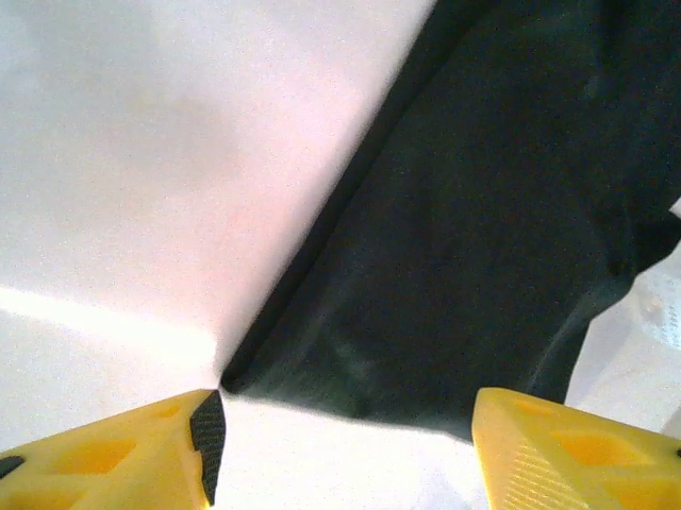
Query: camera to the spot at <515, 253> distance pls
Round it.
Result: Around 24cm
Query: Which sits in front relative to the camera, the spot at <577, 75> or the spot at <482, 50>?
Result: The spot at <482, 50>
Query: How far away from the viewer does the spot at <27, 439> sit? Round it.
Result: Around 16cm
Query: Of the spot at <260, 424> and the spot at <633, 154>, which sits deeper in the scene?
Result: The spot at <633, 154>
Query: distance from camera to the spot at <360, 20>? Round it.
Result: Around 15cm
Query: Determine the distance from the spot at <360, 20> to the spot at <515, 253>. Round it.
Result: Around 15cm
